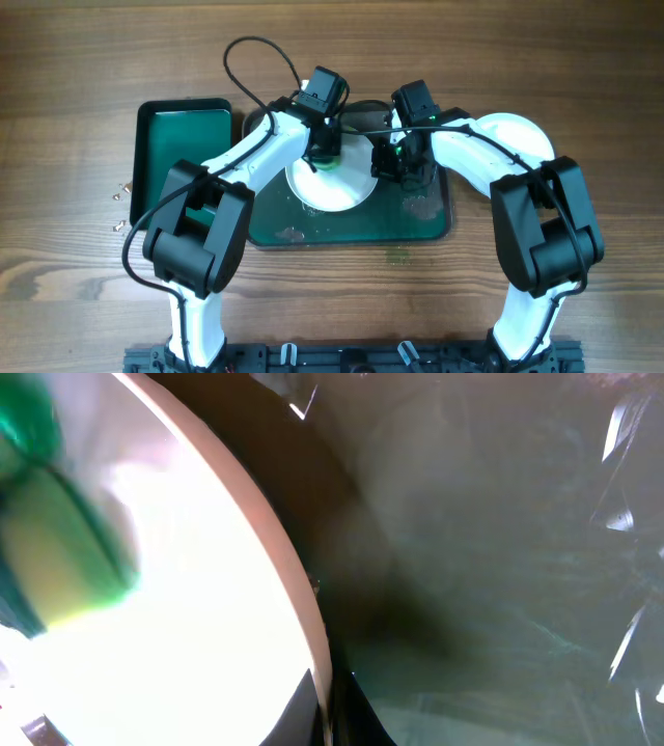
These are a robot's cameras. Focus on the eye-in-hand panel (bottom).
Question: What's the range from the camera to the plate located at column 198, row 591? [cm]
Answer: Around 11.1 cm.

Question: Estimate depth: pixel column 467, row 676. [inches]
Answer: Around 3.1 in.

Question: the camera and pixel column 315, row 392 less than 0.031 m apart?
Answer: No.

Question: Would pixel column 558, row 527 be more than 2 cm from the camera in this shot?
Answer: Yes.

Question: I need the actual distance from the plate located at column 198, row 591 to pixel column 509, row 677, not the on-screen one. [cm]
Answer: Around 9.2 cm.

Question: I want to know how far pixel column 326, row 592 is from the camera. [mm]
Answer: Around 89 mm.

